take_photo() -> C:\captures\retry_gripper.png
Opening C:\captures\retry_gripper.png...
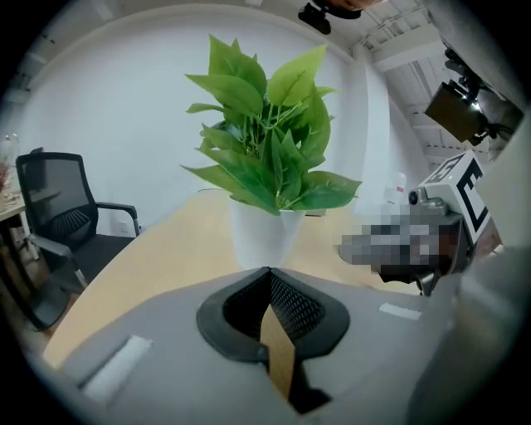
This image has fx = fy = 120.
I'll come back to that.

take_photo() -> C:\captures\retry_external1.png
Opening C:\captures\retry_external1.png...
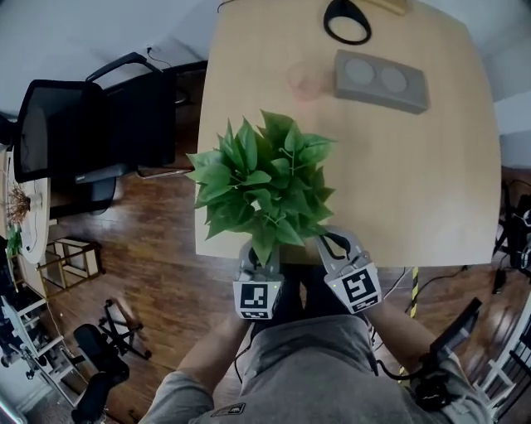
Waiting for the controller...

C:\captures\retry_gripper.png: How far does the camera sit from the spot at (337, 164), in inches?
44.2
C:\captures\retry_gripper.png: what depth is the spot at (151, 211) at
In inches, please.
30.0
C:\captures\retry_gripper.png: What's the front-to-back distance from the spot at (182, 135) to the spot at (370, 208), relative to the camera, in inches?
15.7
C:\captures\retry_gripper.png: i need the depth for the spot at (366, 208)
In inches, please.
42.7
